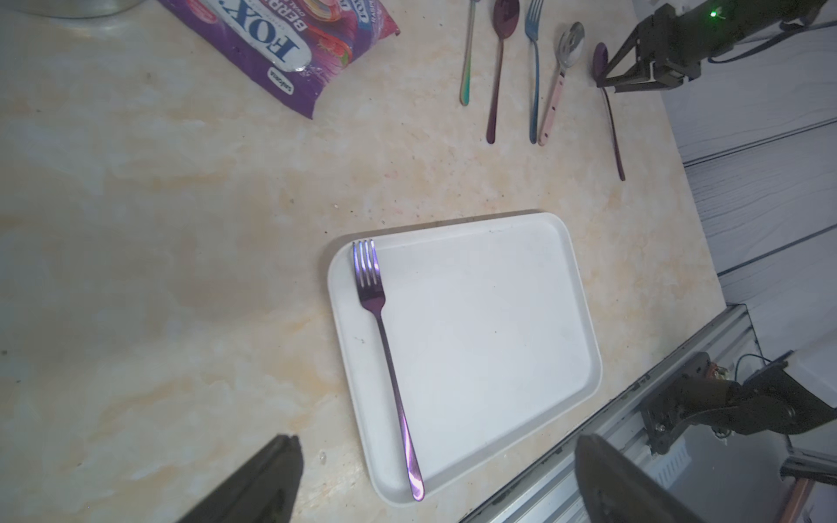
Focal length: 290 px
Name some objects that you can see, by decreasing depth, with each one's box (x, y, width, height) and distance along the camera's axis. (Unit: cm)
silver spoon: [538, 22, 47, 124]; 43.0 cm
white plastic tray: [327, 213, 275, 293]; 31.6 cm
purple fork: [353, 240, 72, 261]; 25.7 cm
purple snack bag: [160, 0, 239, 118]; 23.7 cm

